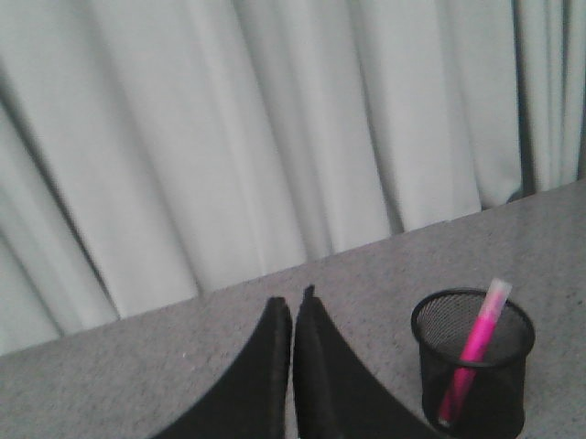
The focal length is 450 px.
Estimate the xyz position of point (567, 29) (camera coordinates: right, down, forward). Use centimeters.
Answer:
(39.9, -25.1, 66.5)

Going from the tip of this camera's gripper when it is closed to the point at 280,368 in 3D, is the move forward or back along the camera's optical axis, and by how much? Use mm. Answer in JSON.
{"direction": "back", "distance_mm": 37}

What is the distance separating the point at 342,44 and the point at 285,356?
0.525 m

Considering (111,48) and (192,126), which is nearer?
(111,48)

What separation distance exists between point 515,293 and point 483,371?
0.237 m

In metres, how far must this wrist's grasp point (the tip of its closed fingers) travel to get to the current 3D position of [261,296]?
0.486

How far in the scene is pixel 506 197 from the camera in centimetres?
75.6

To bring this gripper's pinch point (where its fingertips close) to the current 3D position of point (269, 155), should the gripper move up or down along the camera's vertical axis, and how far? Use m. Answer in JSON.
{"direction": "up", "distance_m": 0.091}

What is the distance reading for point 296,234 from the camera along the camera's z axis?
0.626m

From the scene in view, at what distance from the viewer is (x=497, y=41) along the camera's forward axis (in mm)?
644

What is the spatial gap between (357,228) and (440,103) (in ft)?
0.671

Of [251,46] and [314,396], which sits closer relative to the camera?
[314,396]

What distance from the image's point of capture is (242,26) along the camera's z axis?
0.527 metres

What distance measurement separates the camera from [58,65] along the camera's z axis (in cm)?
46.1

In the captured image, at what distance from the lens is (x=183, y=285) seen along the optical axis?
0.607 meters

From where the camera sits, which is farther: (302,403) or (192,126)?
(192,126)

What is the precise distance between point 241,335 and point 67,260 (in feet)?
0.732

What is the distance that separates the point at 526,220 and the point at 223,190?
432 millimetres

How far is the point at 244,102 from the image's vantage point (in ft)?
1.715

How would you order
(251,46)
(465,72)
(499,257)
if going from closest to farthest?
1. (251,46)
2. (499,257)
3. (465,72)

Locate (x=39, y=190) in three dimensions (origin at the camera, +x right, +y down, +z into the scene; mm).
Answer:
(-278, -12, 500)

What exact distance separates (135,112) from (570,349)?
525 millimetres

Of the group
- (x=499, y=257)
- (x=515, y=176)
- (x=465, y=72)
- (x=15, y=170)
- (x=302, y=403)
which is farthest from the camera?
(x=515, y=176)

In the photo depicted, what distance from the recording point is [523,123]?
721mm

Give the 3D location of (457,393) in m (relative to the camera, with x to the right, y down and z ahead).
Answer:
(0.122, 0.144, 0.341)

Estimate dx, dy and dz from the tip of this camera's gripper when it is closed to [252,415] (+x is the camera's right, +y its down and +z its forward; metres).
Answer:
(-0.006, -0.002, -0.051)

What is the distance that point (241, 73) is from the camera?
0.512 meters
